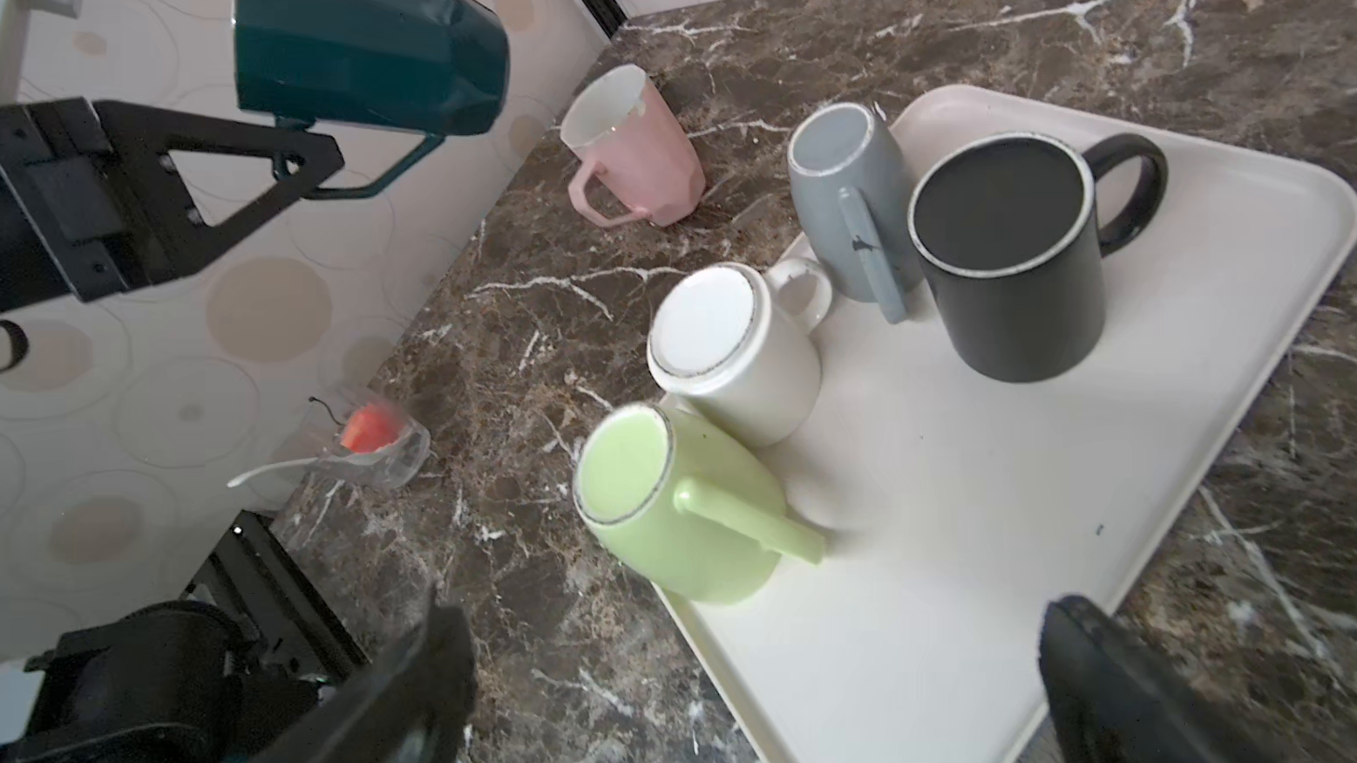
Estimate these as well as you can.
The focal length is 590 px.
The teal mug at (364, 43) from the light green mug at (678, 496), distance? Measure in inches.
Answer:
9.3 in
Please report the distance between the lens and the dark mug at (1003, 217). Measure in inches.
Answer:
10.2 in
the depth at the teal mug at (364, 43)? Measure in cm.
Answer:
26.2 cm
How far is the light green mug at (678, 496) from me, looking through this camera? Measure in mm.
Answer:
261 mm
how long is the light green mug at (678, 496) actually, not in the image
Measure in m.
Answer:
0.117 m
